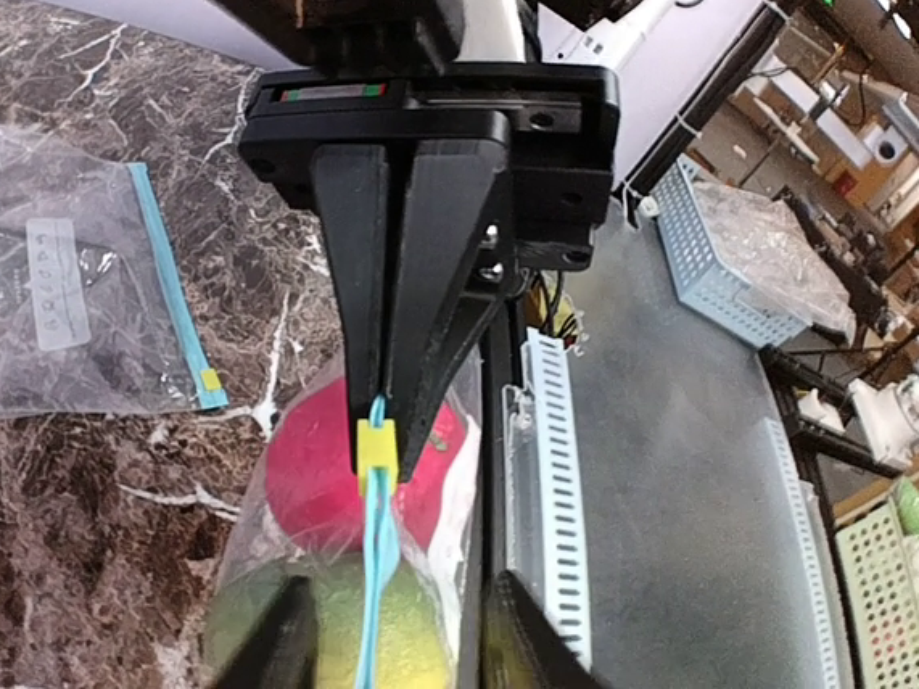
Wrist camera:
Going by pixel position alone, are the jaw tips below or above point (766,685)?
Above.
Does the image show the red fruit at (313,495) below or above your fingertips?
Above.
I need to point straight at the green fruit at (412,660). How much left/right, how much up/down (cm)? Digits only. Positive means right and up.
0, -4
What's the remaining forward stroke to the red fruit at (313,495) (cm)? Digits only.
7
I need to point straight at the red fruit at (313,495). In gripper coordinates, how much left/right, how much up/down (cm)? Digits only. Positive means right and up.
-3, -4
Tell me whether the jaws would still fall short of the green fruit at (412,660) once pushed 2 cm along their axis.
No.
